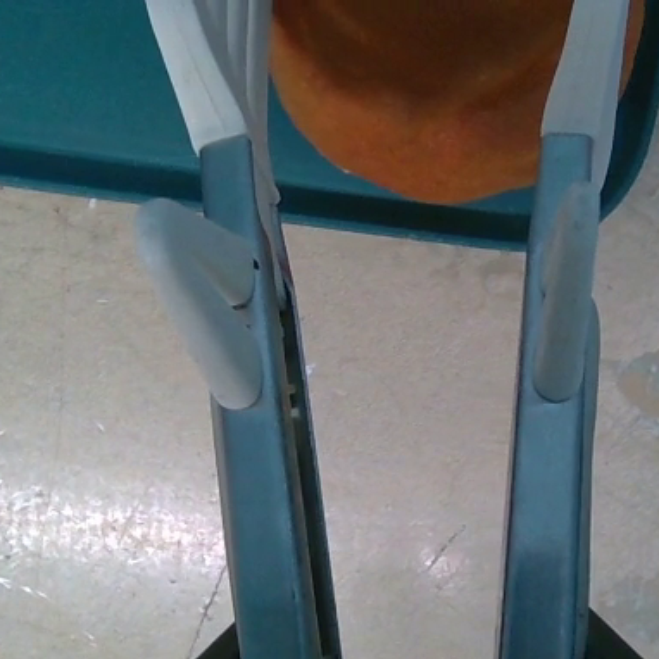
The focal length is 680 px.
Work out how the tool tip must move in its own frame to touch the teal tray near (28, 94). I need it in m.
left: 0.103 m, up: 0.065 m, forward: 0.124 m
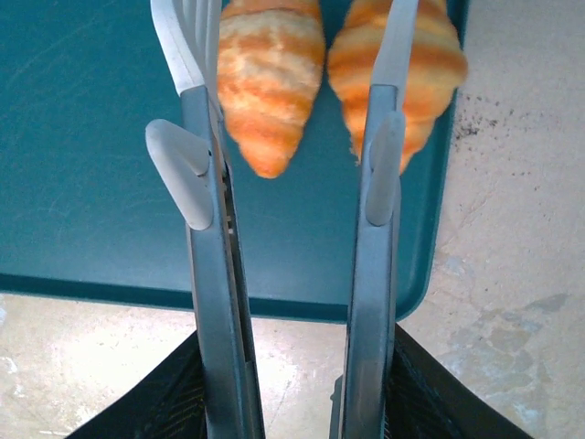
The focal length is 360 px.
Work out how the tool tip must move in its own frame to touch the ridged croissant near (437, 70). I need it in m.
right: 0.075 m, up: 0.054 m, forward: 0.140 m
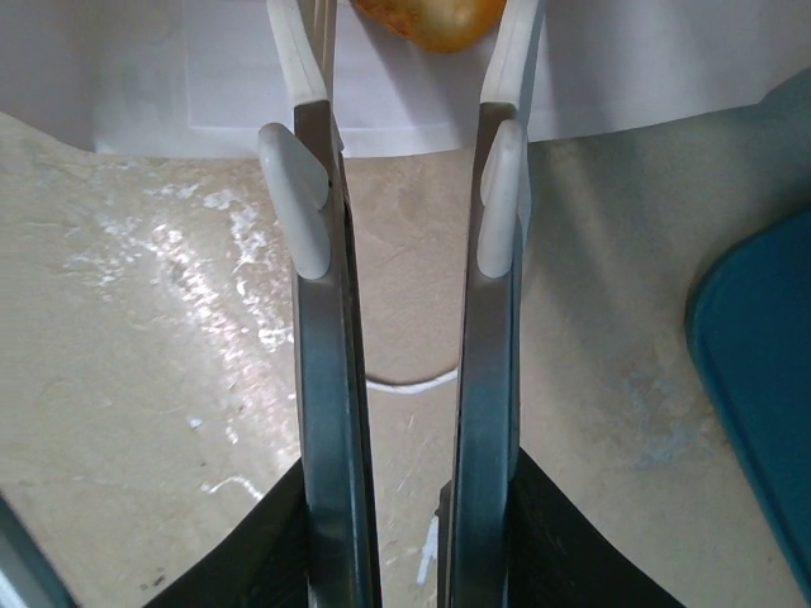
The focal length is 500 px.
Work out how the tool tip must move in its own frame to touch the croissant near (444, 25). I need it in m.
right: 0.009 m, up: 0.078 m, forward: 0.106 m
